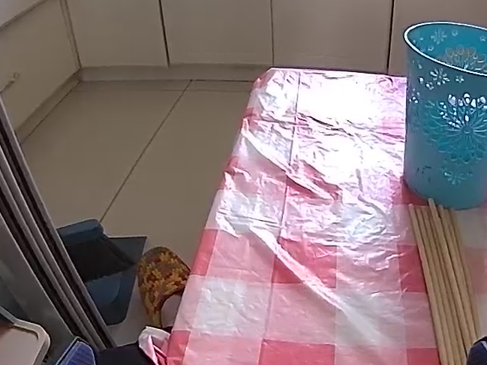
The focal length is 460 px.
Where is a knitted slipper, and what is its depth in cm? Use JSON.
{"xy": [162, 277], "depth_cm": 80.5}
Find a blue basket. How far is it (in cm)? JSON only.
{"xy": [470, 80], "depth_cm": 34.5}
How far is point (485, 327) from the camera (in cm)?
34.1
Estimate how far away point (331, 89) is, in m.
0.631
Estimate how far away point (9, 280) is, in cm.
51.0
